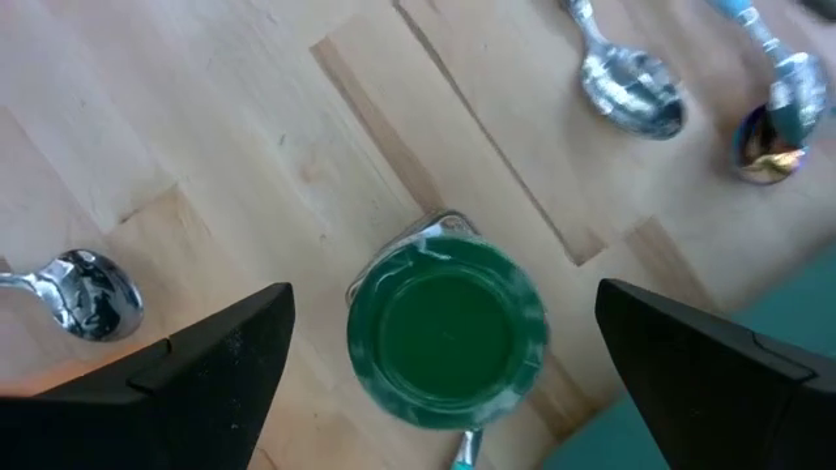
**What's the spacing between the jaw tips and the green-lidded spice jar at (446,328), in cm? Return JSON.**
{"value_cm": 1.7}

